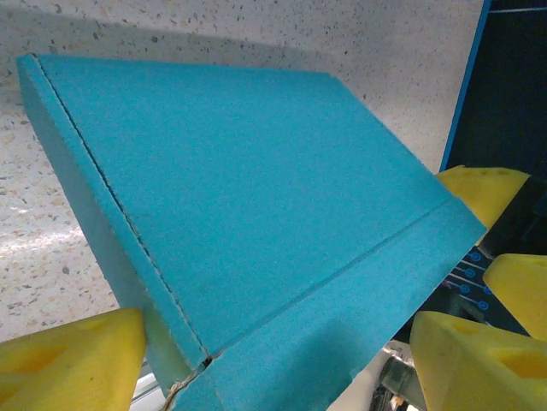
I need to know: is the spot at (23, 50) over 8.7 centimeters from the camera?
[A] No
[B] Yes
=> [B] Yes
Taking depth into account, what's the distance between the spot at (302, 111) and the paper box near (248, 197)?
[A] 4.9 centimeters
[B] 8.6 centimeters
=> [B] 8.6 centimeters
What's the depth to the paper box near (248, 197)?
[A] 53.0 centimeters
[B] 12.2 centimeters
[C] 19.9 centimeters
[D] 32.5 centimeters
=> [B] 12.2 centimeters
In the actual world, the spot at (145, 103) is how far from the spot at (121, 280)?
[A] 4.5 centimeters
[B] 7.5 centimeters
[C] 12.7 centimeters
[D] 21.3 centimeters
=> [B] 7.5 centimeters
